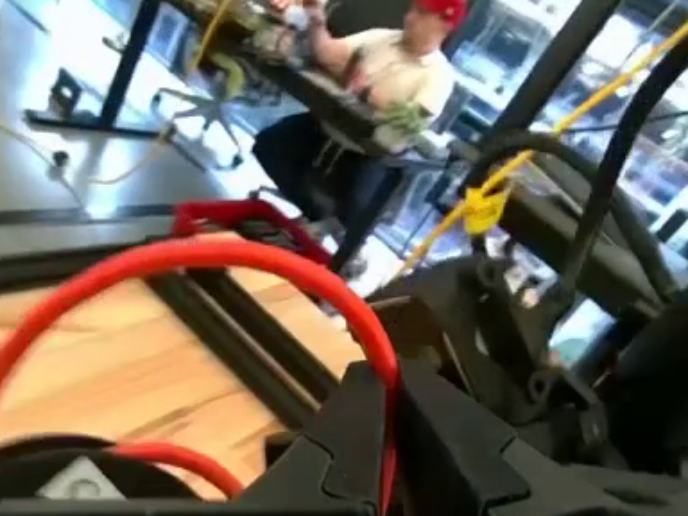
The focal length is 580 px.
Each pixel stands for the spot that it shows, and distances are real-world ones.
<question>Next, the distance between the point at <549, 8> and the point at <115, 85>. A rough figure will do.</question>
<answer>2.2 m</answer>
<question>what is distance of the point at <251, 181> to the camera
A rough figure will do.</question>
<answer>3.3 m</answer>
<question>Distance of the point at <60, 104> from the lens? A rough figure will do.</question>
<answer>2.8 m</answer>
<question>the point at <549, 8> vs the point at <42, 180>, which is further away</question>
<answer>the point at <549, 8></answer>
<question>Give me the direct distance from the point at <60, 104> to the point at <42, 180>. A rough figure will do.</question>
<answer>0.8 m</answer>
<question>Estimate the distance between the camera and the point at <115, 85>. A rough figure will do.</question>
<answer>2.8 m</answer>
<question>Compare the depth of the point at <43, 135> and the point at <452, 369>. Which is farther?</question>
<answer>the point at <43, 135></answer>
